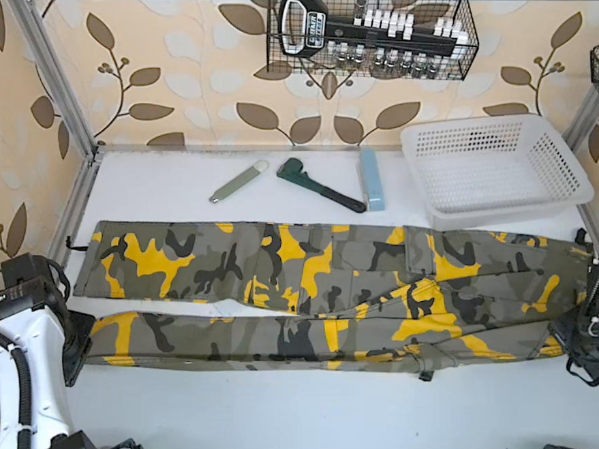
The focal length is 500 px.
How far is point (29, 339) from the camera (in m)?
0.509
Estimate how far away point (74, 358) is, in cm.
70.8
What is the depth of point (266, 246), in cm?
105.4
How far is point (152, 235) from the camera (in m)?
1.068
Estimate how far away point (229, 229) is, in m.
1.086
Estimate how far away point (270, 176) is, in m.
1.179
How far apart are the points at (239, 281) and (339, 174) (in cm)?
36.2
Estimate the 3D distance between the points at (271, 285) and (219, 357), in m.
0.176
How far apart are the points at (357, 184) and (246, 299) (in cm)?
37.7
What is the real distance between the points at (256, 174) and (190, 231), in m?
0.207
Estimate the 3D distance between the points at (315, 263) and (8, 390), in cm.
64.3
